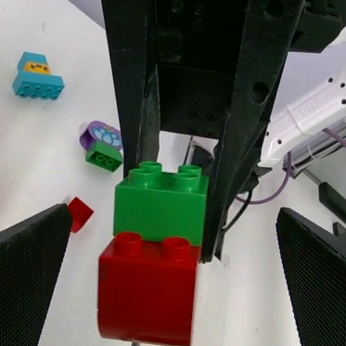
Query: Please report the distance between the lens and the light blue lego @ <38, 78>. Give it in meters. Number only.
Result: 0.516
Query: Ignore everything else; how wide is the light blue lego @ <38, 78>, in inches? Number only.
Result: 2.4
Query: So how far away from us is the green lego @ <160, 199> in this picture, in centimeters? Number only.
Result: 12.7
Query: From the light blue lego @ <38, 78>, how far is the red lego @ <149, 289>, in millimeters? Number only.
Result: 480
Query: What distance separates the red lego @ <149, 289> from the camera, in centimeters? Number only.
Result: 11.3
